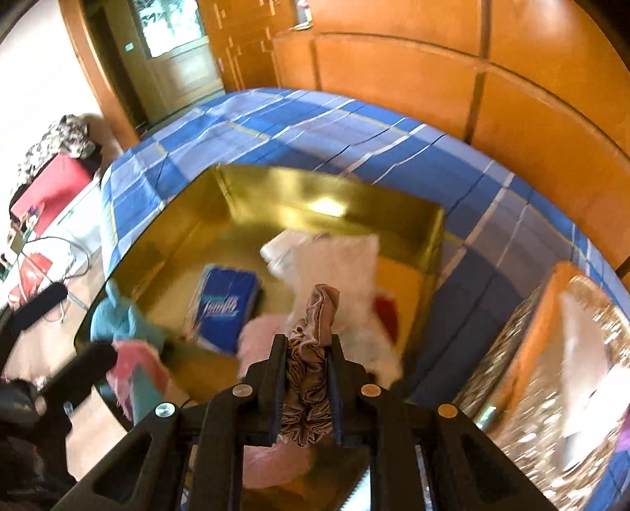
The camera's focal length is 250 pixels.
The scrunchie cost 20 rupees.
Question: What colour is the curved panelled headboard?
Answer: Orange-brown

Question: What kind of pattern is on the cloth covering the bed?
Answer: It has a plaid check pattern.

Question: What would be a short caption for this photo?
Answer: Gripper holding a scrunchie over a tray

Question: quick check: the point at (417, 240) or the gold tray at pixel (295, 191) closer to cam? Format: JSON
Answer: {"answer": "point at (417, 240)"}

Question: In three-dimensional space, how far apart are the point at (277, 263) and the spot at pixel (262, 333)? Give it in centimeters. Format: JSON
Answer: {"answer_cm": 5.2}

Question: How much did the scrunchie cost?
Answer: 20 rupees

